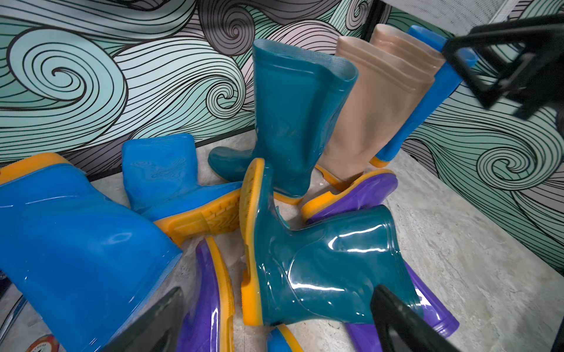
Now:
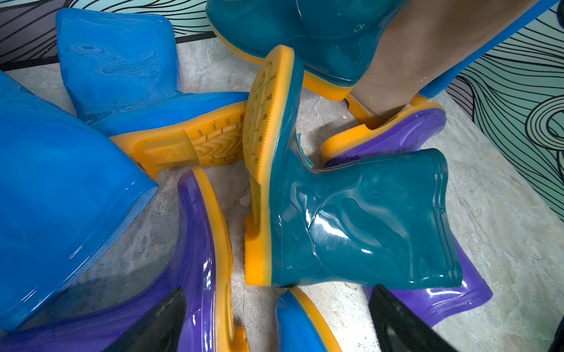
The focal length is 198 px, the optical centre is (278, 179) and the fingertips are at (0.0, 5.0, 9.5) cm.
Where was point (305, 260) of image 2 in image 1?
[287, 300]
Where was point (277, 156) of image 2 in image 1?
[257, 226]
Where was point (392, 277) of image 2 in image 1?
[360, 312]
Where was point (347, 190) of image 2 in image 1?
[315, 243]
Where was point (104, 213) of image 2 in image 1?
[149, 274]
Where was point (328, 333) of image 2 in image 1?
out of view
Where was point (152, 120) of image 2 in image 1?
[180, 207]
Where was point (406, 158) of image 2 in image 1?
[360, 215]
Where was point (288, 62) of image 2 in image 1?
[260, 169]
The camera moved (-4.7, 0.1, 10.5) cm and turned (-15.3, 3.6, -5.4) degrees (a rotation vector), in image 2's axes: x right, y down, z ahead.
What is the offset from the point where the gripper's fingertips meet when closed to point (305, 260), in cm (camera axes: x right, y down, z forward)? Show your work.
In image 1: (287, 300)
Lens distortion: small
Corrected for the turn = (287, 300) rotated by (15.3, -3.6, 5.4) degrees = (266, 236)
Parallax in x = 266 - 305 = -39 px
Pixels from centre = 266 - 278 = -12 px
Depth = (focal length * move right - pixels from centre * move ahead) / parallax = (198 * (-4.7) - (-12) * 10.5) / (-39) = (-930.6 - (-126)) / (-39) = -804.6 / (-39) = 20.6 cm
Right of the camera: about 2.8 cm
Down from the camera: about 7.9 cm
From the fingertips = (right, down, depth) - fingertips = (2.8, 7.9, 20.6) - (0.0, 5.0, 9.5) = (2.8, 2.9, 11.1) cm
Is that point where the fingertips would close? no
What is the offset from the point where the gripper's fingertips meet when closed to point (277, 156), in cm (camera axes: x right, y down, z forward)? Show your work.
In image 1: (257, 226)
Lens distortion: small
Corrected for the turn = (257, 226) rotated by (15.3, -3.6, 5.4) degrees = (243, 170)
Parallax in x = 243 - 277 = -34 px
Pixels from centre = 243 - 278 = -35 px
Depth = (focal length * move right - pixels from centre * move ahead) / parallax = (198 * (-4.7) - (-35) * 10.5) / (-34) = (-930.6 - (-367.5)) / (-34) = -563.1 / (-34) = 16.6 cm
Right of the camera = (x - centre x) * depth / focal length = (277 - 278) * 16.6 / 198 = -0.1 cm
Down from the camera = (y - centre y) * depth / focal length = (156 - 179) * 16.6 / 198 = -1.9 cm
From the fingertips = (right, down, depth) - fingertips = (-0.1, -1.9, 16.6) - (0.0, 5.0, 9.5) = (-0.1, -6.9, 7.1) cm
Is that point where the fingertips would close? no
